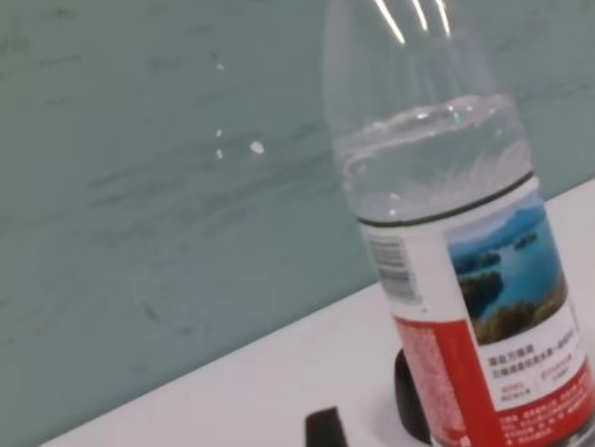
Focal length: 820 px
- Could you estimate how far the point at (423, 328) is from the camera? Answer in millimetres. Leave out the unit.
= 276
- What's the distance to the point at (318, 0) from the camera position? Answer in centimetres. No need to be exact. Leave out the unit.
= 56
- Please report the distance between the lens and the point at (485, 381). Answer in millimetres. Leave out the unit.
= 272
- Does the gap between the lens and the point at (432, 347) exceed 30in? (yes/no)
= No.
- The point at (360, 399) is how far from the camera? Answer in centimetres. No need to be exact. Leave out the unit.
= 44
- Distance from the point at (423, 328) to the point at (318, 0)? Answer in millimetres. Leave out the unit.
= 340
